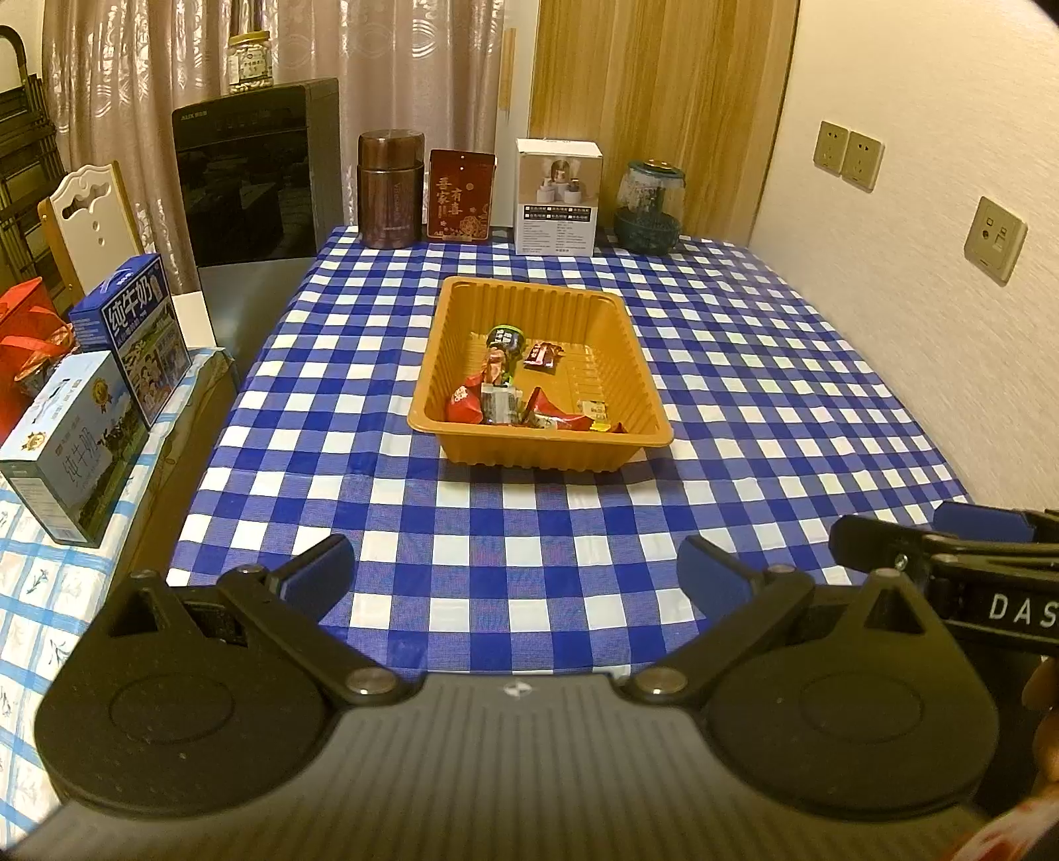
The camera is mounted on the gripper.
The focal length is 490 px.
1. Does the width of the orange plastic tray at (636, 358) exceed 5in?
Yes
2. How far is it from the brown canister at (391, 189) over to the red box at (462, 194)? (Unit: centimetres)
11.8cm
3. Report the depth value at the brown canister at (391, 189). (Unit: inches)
28.7in
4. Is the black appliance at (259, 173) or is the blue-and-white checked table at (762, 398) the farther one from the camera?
The black appliance
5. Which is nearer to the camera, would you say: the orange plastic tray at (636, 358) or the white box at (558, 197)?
The orange plastic tray
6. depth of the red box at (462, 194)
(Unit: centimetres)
76.0cm
